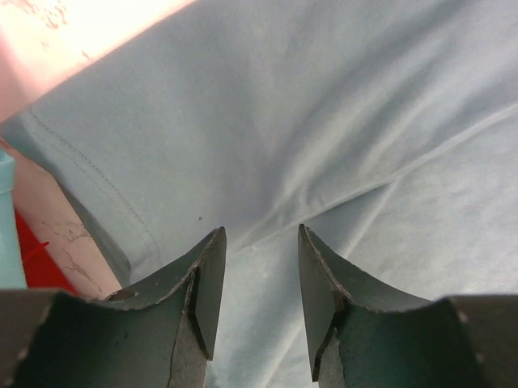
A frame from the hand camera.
The left/right displacement of the blue-grey cloth located at x=354, y=119 relative to the tool tip is 1.9 in to the right.
Depth-wise, along the approach, the blue-grey cloth located at x=354, y=119 lies in front of the fingers by 2.0 in.
